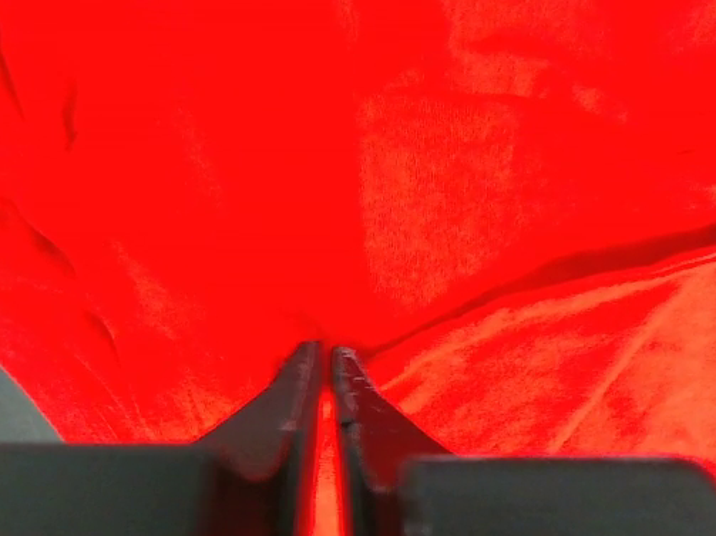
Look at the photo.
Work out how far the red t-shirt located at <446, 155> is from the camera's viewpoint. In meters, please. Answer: 0.138 meters
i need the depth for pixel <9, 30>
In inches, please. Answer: 4.6 inches
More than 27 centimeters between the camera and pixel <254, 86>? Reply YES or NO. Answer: NO
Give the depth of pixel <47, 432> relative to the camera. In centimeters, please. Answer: 17.1 centimeters
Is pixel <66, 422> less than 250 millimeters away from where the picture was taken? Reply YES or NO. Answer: YES
